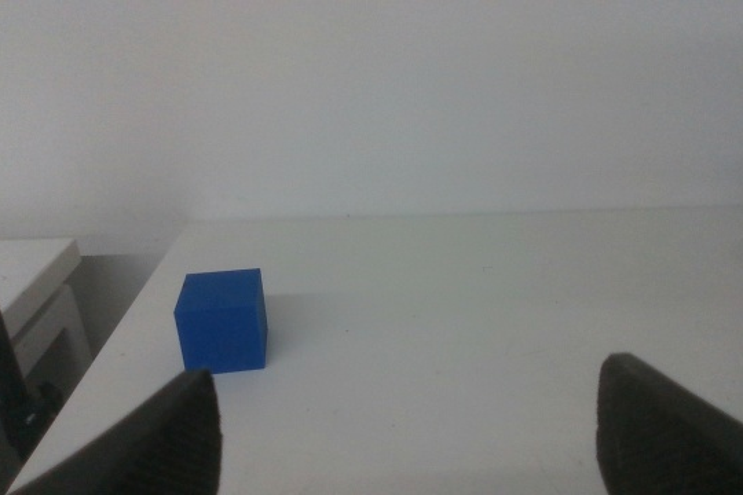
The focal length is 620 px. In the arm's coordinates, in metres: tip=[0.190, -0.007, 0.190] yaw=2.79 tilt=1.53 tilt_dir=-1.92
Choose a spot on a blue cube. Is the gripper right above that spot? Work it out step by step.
Blue cube: pixel (222, 319)
Going straight down, the gripper lands: below the picture
Gap right in the picture ≈ -0.118 m
Gap up in the picture ≈ 0.251 m
Picture right, in the arm's axes = (cos(yaw), sin(yaw)) = (cos(2.79), sin(2.79)) = (-0.939, 0.344)
Picture up, in the arm's axes = (-sin(yaw), cos(yaw)) = (-0.344, -0.939)
Move = gap right * picture right + gap up * picture up = -0.118 * (-0.939, 0.344) + 0.251 * (-0.344, -0.939) = (0.024, -0.276) m
Goal = tip + move = (0.190, -0.007) + (0.024, -0.276) = (0.214, -0.283) m
Distance to move = sqrt(0.024^2 + (-0.276)^2) = 0.277 m
Lined up (within 0.02 m)? 0.277 >= 0.02, so no
